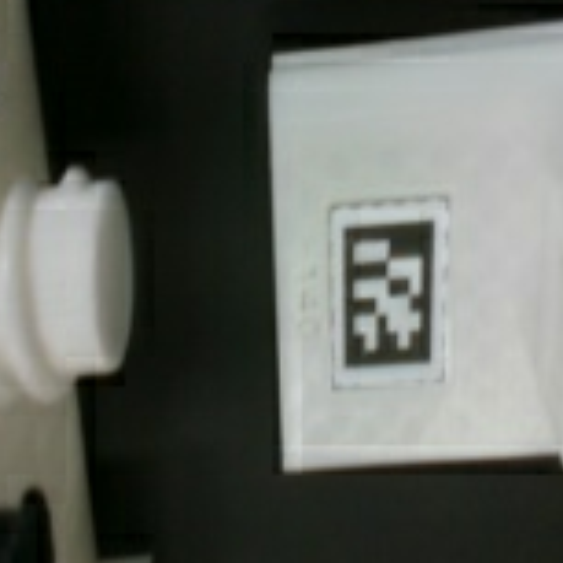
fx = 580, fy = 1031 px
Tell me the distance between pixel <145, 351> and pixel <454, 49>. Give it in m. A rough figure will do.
0.09 metres
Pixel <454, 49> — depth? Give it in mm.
121 millimetres
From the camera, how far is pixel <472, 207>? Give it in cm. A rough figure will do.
13 centimetres
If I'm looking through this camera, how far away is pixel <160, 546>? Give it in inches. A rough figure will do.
7 inches
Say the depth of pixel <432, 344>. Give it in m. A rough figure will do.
0.13 metres
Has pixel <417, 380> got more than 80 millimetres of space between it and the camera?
yes
